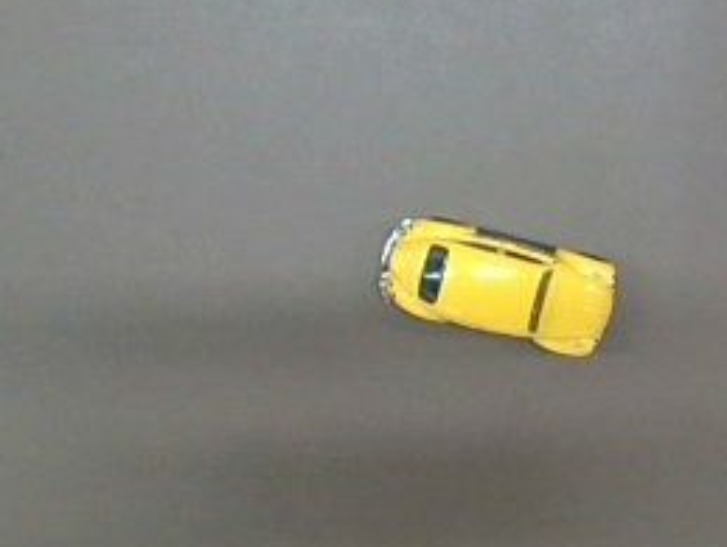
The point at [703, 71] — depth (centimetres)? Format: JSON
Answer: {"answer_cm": 49.8}
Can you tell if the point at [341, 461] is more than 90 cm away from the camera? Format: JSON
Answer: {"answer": false}
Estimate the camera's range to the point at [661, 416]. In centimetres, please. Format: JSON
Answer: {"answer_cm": 52.4}
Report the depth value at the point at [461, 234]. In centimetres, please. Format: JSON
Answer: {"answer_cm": 49.2}
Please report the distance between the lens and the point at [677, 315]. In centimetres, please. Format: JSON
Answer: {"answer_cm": 51.6}
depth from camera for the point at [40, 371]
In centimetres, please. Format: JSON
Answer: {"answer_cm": 53.6}
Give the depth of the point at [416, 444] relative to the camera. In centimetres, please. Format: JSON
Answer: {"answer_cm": 53.2}
